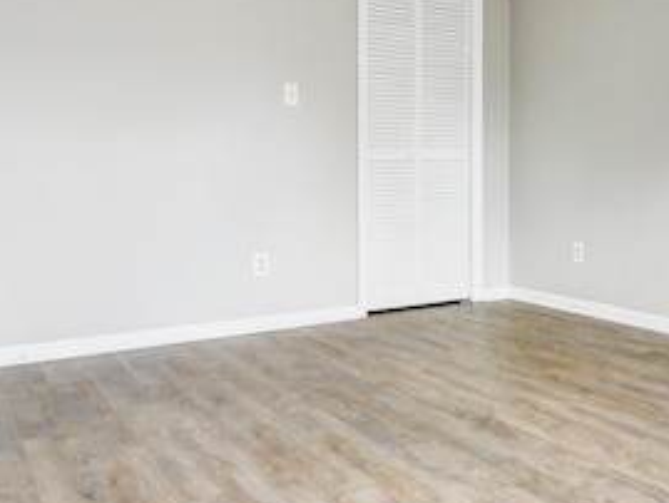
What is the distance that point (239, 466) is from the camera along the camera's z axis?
2542 millimetres

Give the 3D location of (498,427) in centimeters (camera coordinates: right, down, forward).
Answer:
(62, 64, 274)

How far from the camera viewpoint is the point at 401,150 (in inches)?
193

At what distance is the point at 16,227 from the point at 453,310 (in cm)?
257

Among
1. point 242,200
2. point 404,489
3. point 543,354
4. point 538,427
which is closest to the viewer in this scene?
point 404,489

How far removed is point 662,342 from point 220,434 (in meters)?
2.37

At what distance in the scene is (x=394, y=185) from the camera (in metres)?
4.91

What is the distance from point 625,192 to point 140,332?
284 centimetres

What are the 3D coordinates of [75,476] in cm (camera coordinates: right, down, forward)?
(-76, 68, 256)

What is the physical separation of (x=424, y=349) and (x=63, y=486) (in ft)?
6.35

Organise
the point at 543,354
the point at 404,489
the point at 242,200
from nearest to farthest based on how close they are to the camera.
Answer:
the point at 404,489
the point at 543,354
the point at 242,200

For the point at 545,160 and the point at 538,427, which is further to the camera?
the point at 545,160

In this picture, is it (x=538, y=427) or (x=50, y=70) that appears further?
(x=50, y=70)

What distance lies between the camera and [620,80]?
428 centimetres

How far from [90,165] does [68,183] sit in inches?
5.3

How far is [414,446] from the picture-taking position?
8.55ft

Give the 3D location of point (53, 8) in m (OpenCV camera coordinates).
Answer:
(-1.35, -1.21, 3.93)

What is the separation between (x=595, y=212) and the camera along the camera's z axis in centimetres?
452

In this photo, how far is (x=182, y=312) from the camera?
433 centimetres

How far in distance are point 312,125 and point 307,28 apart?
22.9 inches

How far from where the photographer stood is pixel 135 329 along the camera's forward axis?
423cm

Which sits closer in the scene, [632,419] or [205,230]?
[632,419]

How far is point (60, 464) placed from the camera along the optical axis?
8.76 feet
